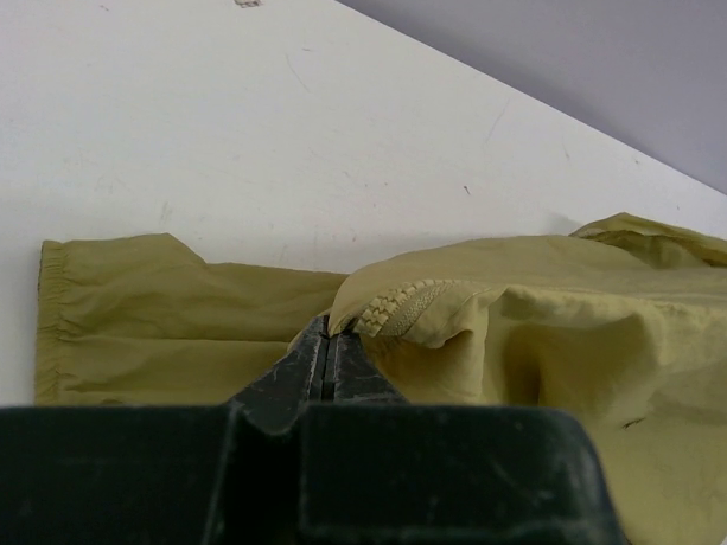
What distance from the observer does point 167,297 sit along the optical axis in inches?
10.95

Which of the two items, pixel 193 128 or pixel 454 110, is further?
pixel 454 110

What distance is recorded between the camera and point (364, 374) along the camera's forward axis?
0.319 feet

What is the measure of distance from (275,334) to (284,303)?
0.02 metres

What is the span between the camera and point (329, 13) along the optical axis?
17.96 inches

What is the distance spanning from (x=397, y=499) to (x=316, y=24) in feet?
1.59

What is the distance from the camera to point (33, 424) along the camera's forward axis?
3.4 cm

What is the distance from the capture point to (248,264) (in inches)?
12.46

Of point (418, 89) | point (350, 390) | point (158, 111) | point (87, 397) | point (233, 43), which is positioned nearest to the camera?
point (350, 390)

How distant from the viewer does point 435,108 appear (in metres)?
0.47

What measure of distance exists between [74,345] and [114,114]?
0.17 m

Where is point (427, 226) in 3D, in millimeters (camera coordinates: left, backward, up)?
(-56, -414, 40)

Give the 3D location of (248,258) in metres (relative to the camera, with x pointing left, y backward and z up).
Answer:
(0.082, -0.332, 0.010)

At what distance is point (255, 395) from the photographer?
0.09 meters

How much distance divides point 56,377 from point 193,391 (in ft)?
0.24

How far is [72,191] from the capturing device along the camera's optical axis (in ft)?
0.97

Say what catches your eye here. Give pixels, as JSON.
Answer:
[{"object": "jacket", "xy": [573, 333]}]

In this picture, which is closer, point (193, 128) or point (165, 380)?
point (165, 380)
